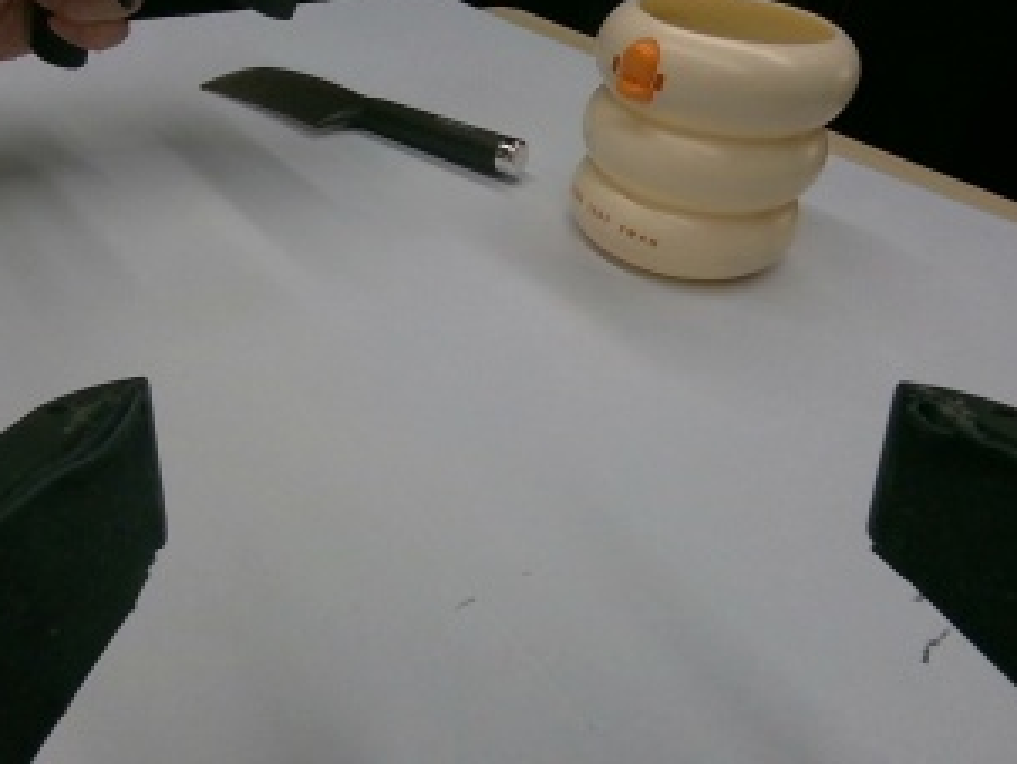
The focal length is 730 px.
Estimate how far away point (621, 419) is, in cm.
24.8
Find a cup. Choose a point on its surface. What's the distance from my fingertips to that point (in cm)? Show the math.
Where the fingertips would meet: at (511, 402), depth: about 11.2 cm
Cup: at (729, 68), depth: about 25.8 cm
Forward = object depth - fingertip depth = 25.8 - 11.2 = 14.6 cm
Right of the fingertips: about 8.9 cm
Down from the fingertips: about -10.9 cm
Total distance = sqrt(forward^2 + right^2 + down^2) = sqrt(14.6^2 + 8.9^2 + (-10.9)^2) = 20.3 cm
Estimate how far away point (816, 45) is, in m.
0.27
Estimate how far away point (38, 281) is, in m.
0.29
